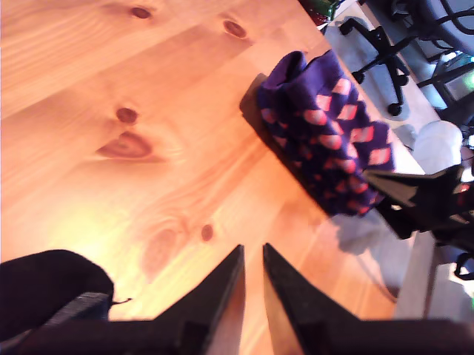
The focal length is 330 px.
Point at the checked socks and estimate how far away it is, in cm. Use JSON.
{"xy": [326, 133], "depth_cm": 29.8}
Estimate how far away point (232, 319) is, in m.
0.099
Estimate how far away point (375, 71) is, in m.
2.602
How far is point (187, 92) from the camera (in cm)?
30.1
